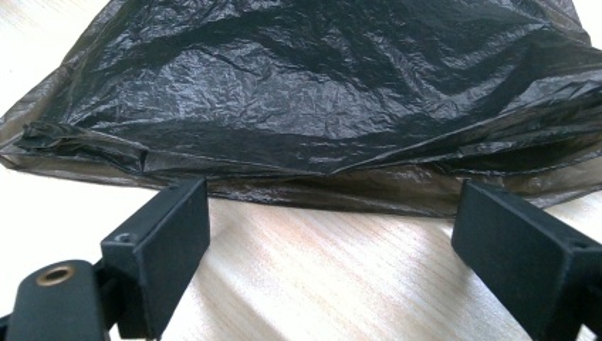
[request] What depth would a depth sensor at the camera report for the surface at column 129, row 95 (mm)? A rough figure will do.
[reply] 99 millimeters.
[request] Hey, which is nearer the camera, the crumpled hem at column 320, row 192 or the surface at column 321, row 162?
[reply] The surface at column 321, row 162.
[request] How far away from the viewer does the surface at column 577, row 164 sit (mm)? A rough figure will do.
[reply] 104 millimeters.
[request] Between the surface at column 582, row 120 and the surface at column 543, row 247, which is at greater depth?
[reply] The surface at column 582, row 120.
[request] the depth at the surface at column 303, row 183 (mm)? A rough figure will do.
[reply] 130 millimeters.
